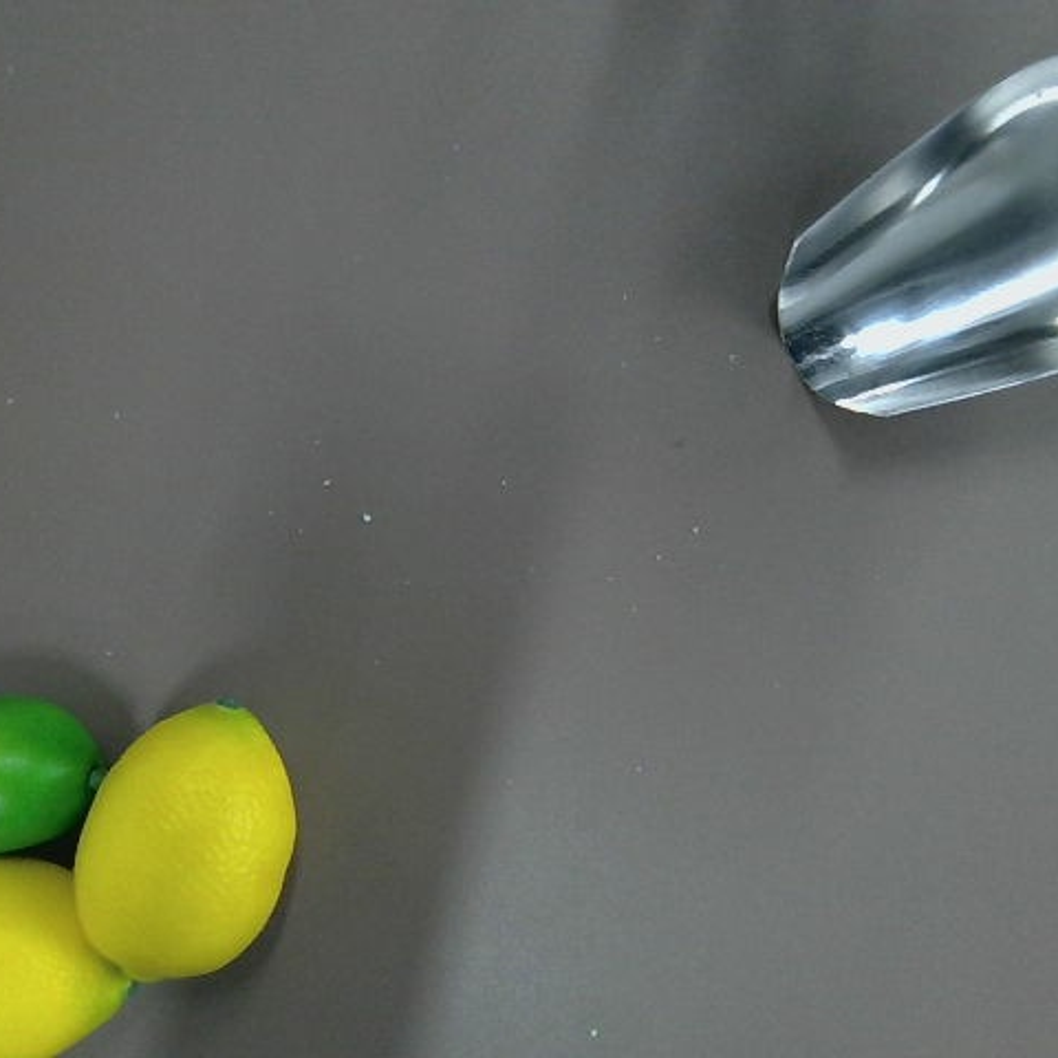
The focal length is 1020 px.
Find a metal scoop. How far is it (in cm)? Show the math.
Pixel: (1010, 232)
Edge pixels: (974, 99), (1055, 374)
Apparent size = √((1055 − 974)² + (374 − 99)²) = 287 px
Physical size ≈ 9.5 cm
Distance from the camera = focal length × physical size / apparent size = 1020 × 9.5 / 287 = 33.8 cm
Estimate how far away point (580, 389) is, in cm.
36.7
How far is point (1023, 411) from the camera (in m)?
0.358
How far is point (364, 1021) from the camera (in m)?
0.366
